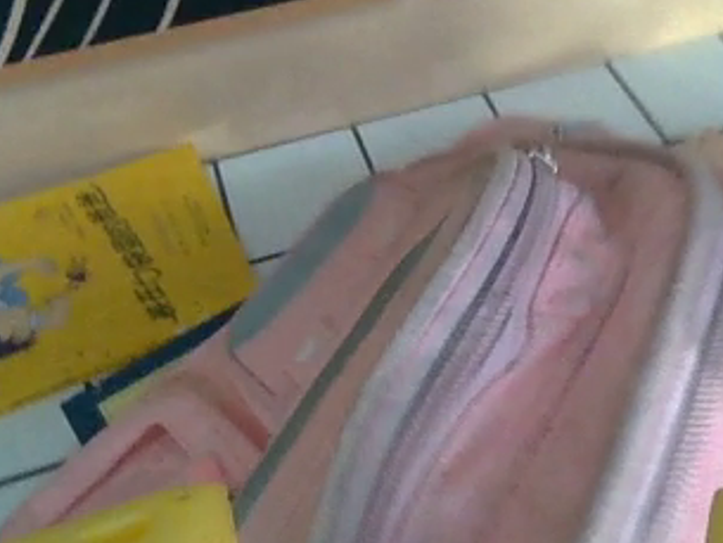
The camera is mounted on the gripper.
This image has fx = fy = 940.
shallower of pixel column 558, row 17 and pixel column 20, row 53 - Pixel column 20, row 53.
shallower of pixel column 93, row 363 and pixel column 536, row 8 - Pixel column 93, row 363.
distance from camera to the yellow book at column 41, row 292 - 577 mm.
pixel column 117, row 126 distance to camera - 613 mm.
